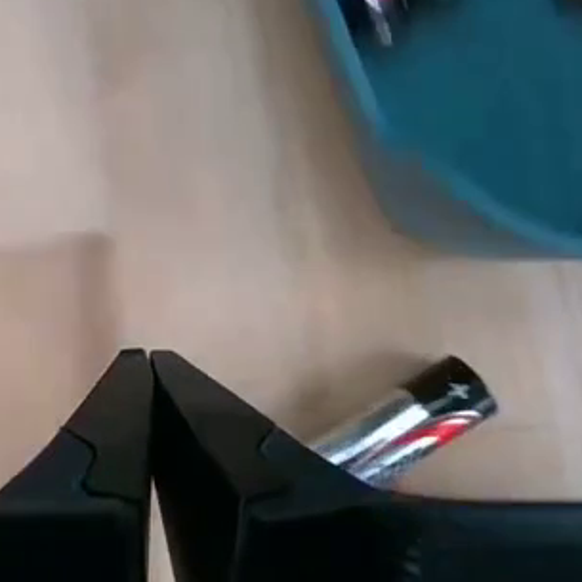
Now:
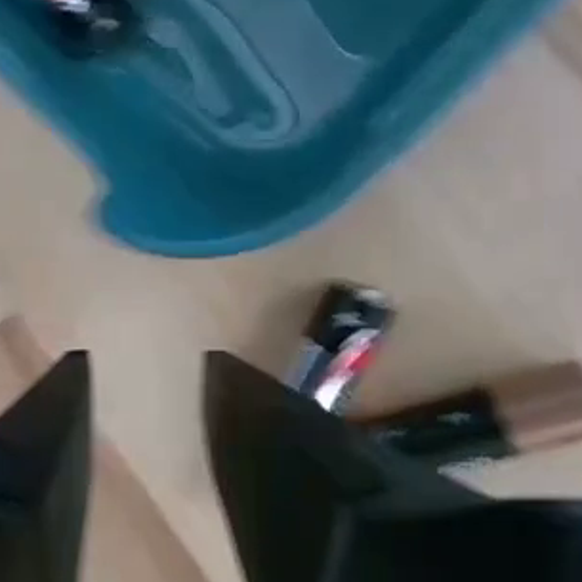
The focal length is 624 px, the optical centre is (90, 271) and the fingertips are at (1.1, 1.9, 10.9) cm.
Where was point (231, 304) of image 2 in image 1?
[331, 336]
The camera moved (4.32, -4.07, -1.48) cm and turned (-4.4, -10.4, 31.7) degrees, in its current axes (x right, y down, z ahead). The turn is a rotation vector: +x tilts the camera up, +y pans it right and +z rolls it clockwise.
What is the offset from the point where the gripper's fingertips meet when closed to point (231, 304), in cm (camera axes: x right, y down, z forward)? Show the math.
Match in image 1: (331, 336)
Lens distortion: small
With the camera's turn undone = (331, 336) rotated by (4.4, 10.4, -31.7) degrees = (452, 112)
Parallax in x = 452 - 231 = 221 px
Pixels from centre = 452 - 90 = 362 px
Depth = (focal length * move right - pixels from centre * move ahead) / parallax = (624 * 4.32 - 362 * (-1.48)) / 221 = (2695.68 - (-535.76)) / 221 = 3231.44 / 221 = 14.6 cm
Right of the camera = (x - centre x) * depth / focal length = (231 - 90) * 14.6 / 624 = 3.3 cm
Down from the camera = (y - centre y) * depth / focal length = (304 - 271) * 14.6 / 624 = 0.8 cm
From the fingertips = (right, down, depth) - fingertips = (3.3, 0.8, 14.6) - (1.1, 1.9, 10.9) = (2.2, -1.1, 3.7) cm
Is that point where the fingertips would close? no
